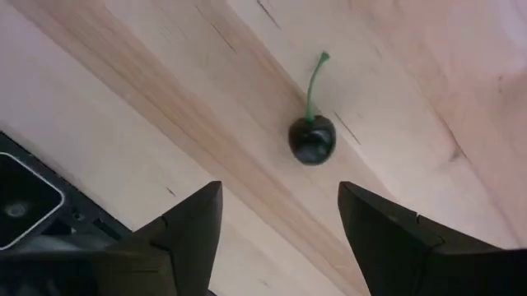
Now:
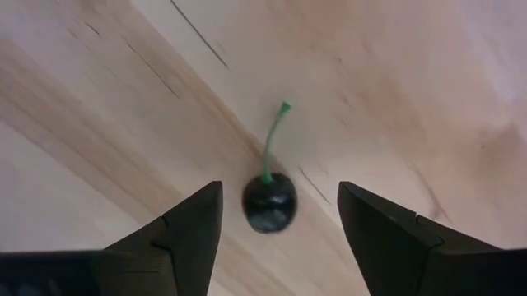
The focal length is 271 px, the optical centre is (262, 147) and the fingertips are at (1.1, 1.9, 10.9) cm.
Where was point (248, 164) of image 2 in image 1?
[292, 109]
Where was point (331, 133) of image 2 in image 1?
[364, 81]
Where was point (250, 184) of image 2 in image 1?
[295, 124]
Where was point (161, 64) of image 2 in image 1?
[224, 24]
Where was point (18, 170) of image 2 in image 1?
[103, 118]
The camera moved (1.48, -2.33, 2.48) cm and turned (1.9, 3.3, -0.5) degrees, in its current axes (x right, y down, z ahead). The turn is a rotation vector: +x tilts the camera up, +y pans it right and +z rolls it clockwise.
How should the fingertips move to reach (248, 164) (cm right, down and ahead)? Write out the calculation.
Match in image 1: (292, 109)
Lens distortion: small
With the camera's turn undone = (292, 109) rotated by (-1.9, -3.3, 0.5) degrees = (276, 118)
Shift in y = 118 − 164 = -46 px
Pixels from centre = 118 − 147 = -29 px
Depth = (focal length × move down − pixels from centre × move ahead) / shift = (271 × (-2.33) − (-29) × 2.48) / (-46) = (-631.43 − (-71.92)) / (-46) = -559.51 / (-46) = 12.2 cm
Right of the camera = (x − centre x) × depth / focal length = (248 − 262) × 12.2 / 271 = -0.6 cm
Down from the camera = (y − centre y) × depth / focal length = (164 − 147) × 12.2 / 271 = 0.8 cm
From the fingertips = (right, down, depth) − fingertips = (-0.6, 0.8, 12.2) − (1.1, 1.9, 10.9) = (-1.7, -1.1, 1.3) cm
Between the fingers? no
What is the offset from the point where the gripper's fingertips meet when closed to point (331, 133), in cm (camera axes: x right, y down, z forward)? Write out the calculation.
Match in image 1: (364, 81)
Lens distortion: small
With the camera's turn undone = (364, 81) rotated by (-1.9, -3.3, 0.5) degrees = (346, 92)
Shift in y = 92 − 133 = -41 px
Pixels from centre = 92 − 147 = -55 px
Depth = (focal length × move down − pixels from centre × move ahead) / shift = (271 × (-2.33) − (-55) × 2.48) / (-41) = (-631.43 − (-136.4)) / (-41) = -495.03 / (-41) = 12.1 cm
Right of the camera = (x − centre x) × depth / focal length = (331 − 262) × 12.1 / 271 = 3.1 cm
Down from the camera = (y − centre y) × depth / focal length = (133 − 147) × 12.1 / 271 = -0.6 cm
From the fingertips = (right, down, depth) − fingertips = (3.1, -0.6, 12.1) − (1.1, 1.9, 10.9) = (2.0, -2.5, 1.2) cm
Between the fingers? no
